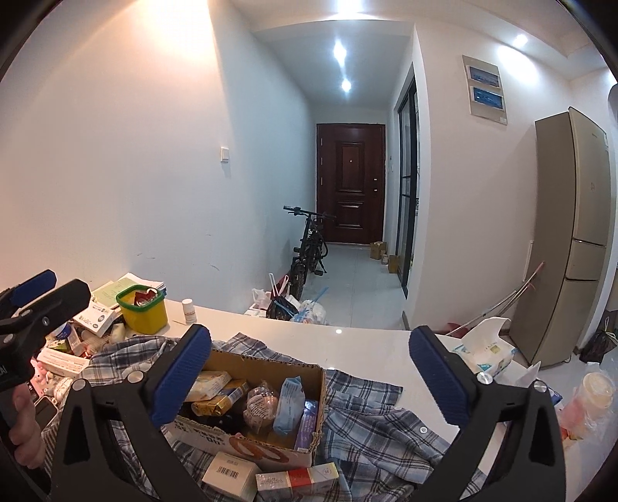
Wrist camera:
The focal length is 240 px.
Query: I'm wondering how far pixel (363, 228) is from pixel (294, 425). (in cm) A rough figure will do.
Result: 407 cm
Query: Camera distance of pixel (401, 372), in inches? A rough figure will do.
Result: 16 in
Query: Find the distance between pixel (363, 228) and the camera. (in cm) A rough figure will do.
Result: 411 cm
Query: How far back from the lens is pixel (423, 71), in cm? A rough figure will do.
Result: 110 cm
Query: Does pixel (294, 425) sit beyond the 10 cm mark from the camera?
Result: yes
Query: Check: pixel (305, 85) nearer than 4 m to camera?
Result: yes
